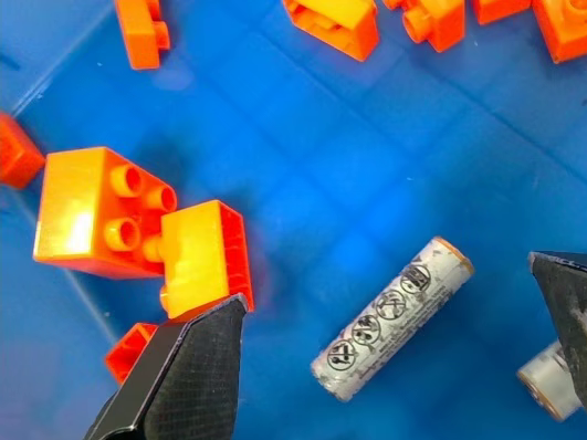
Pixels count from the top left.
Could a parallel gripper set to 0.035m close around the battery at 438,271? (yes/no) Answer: yes
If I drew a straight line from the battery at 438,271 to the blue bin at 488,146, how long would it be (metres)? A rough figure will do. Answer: 0.04m
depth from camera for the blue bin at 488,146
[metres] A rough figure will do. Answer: 0.13m
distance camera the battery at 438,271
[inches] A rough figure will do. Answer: 5in
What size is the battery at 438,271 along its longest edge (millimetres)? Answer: 52mm
